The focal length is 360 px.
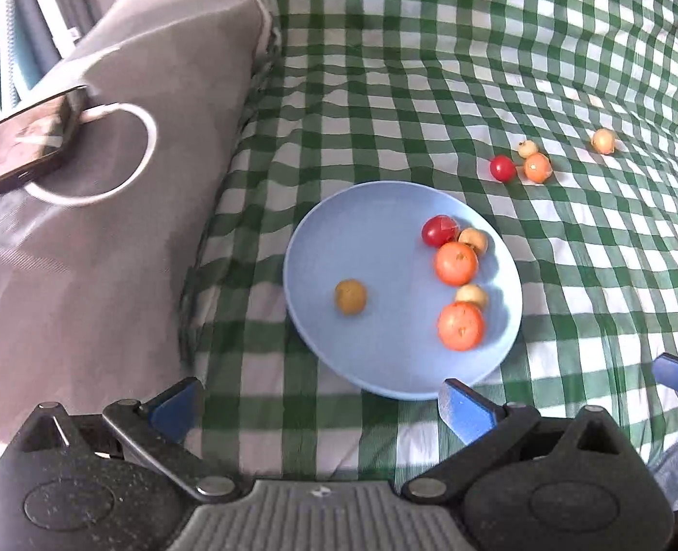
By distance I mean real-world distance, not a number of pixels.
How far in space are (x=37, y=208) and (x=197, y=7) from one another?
273 mm

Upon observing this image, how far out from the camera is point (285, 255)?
29.3 cm

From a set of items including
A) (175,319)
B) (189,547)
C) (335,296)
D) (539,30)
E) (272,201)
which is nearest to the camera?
(189,547)

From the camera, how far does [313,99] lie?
1.347 feet

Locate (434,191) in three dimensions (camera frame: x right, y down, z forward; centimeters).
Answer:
(8.6, -7.6, 31.4)

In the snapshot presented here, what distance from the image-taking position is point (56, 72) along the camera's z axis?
0.647 ft

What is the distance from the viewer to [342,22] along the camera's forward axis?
1.496ft

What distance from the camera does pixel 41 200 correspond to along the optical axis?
143 mm

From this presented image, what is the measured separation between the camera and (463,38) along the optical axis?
0.464 meters

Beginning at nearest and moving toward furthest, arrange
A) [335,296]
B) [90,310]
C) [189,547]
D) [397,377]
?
[189,547], [90,310], [397,377], [335,296]

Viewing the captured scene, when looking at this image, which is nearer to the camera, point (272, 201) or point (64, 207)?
point (64, 207)

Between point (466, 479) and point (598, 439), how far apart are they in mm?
47

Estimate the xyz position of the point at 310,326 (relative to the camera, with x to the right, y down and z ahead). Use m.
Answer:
(-0.020, 0.035, 0.246)

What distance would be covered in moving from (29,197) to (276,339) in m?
0.194

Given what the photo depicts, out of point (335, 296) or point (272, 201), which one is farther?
point (272, 201)

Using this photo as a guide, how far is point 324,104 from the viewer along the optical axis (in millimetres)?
406

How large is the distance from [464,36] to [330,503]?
624mm

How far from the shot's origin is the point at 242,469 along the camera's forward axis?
0.210m

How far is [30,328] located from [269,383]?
0.162 metres

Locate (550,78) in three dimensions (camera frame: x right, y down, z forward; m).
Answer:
(0.371, -0.347, 0.479)

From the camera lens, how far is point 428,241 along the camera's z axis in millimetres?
299

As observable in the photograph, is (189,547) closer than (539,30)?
Yes

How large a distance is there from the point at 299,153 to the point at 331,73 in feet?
0.595
